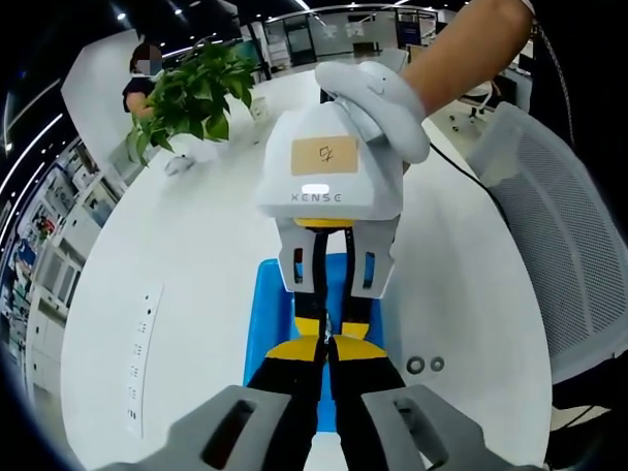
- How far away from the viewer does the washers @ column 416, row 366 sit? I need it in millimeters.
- Close to 174 millimeters.
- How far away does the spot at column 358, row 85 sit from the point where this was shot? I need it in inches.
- The depth is 2.7 inches.
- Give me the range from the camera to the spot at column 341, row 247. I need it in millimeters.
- That's 287 millimeters.
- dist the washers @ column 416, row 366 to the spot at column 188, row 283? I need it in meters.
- 0.335 meters or so.
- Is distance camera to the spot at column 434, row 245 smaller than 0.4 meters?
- yes
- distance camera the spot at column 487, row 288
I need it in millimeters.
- That's 199 millimeters.
